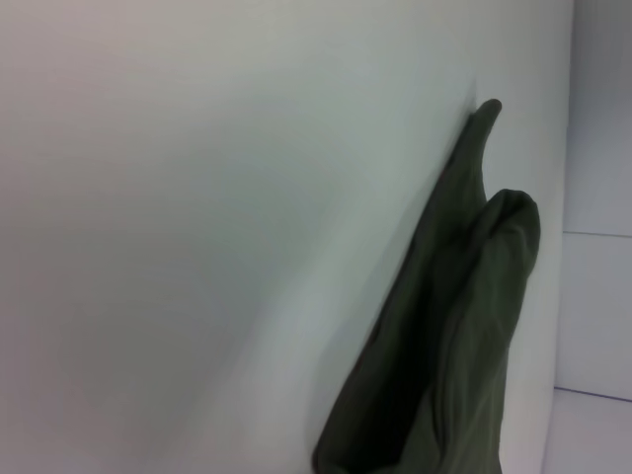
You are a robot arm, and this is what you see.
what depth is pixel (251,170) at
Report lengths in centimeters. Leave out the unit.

13.1

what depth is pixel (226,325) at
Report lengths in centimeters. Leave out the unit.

12.7

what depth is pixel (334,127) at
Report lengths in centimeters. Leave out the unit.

16.8

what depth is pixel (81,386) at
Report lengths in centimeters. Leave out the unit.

9.3

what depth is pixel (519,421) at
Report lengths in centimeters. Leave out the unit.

70.0

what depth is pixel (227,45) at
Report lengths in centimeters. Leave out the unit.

11.9

